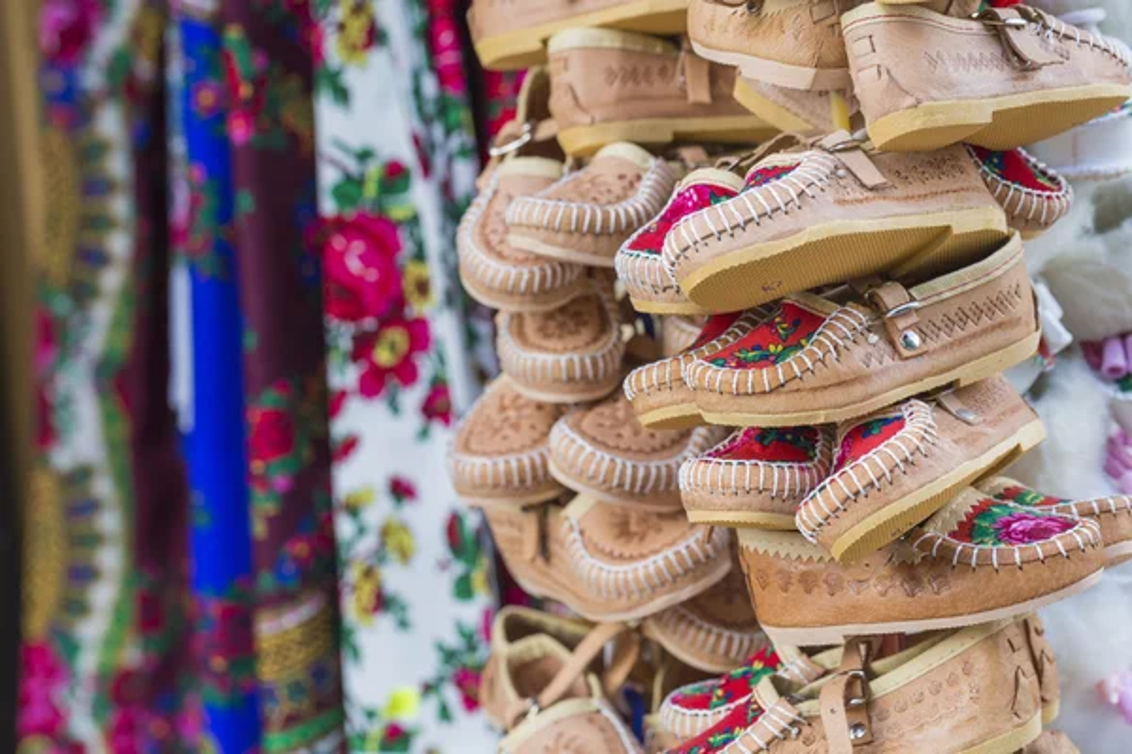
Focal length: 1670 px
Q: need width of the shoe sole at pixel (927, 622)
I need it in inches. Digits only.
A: 3
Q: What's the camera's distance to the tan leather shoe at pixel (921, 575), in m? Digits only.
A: 0.86
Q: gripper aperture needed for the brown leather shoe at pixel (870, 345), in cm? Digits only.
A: 6
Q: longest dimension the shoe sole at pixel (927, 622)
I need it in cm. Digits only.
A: 18
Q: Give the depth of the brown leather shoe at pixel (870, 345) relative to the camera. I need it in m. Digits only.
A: 0.84
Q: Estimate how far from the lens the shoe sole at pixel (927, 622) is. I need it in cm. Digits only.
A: 86
